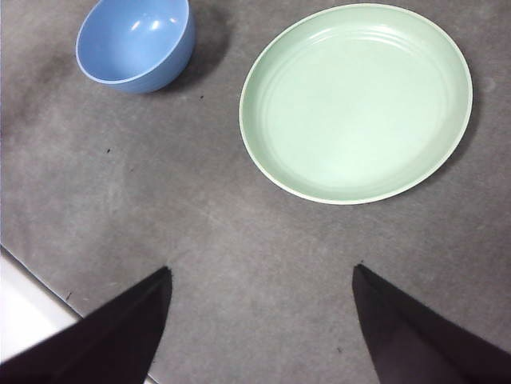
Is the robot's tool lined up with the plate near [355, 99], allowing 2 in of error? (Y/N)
N
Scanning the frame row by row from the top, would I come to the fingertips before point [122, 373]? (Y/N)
Y.
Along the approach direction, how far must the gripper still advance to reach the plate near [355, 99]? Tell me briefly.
Looking down the gripper's axis, the fingertips are behind the plate near [355, 99] by 246 mm.
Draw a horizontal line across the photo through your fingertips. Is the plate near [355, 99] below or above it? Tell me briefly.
The plate near [355, 99] appears above the fingertips in the photo.
